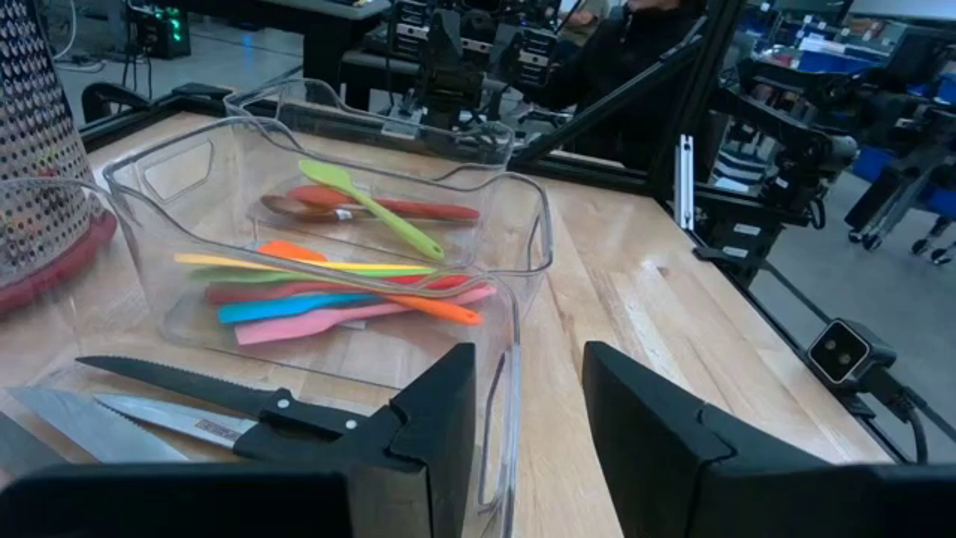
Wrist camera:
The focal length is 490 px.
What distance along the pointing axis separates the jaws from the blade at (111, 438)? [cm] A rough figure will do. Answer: 9 cm more.
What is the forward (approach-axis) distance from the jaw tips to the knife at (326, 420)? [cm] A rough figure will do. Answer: About 12 cm, forward only.
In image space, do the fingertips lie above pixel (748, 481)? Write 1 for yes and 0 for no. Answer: 1.
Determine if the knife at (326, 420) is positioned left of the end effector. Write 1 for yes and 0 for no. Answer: 1
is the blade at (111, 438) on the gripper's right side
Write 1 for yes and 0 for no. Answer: 0
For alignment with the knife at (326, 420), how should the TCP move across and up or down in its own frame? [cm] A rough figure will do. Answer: Shift 9 cm to the left and 10 cm down.
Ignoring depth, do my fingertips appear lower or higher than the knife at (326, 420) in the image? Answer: In the image, the fingertips appear higher than the knife at (326, 420).
